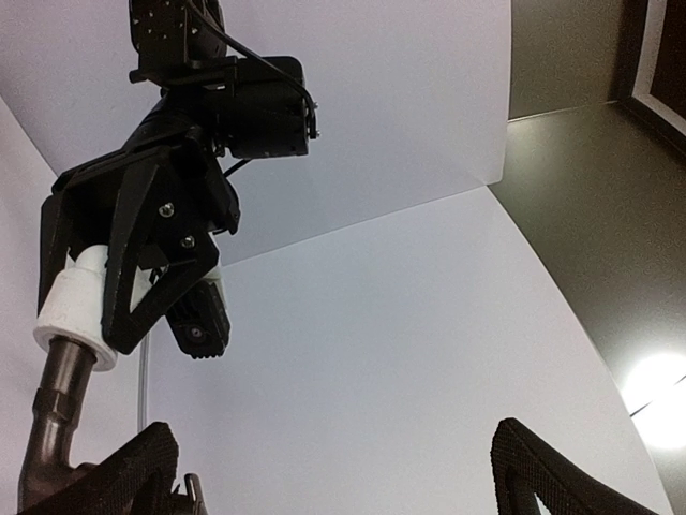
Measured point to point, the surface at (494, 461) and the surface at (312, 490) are 574 mm apart.
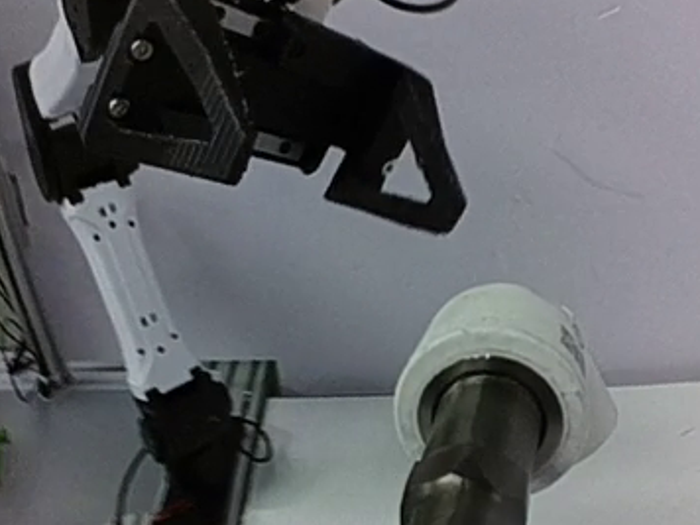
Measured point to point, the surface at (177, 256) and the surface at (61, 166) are 251 mm apart.
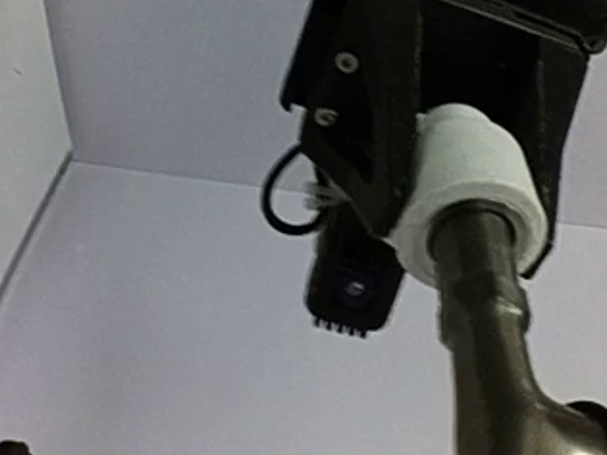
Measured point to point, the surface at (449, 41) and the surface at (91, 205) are 792 mm apart.
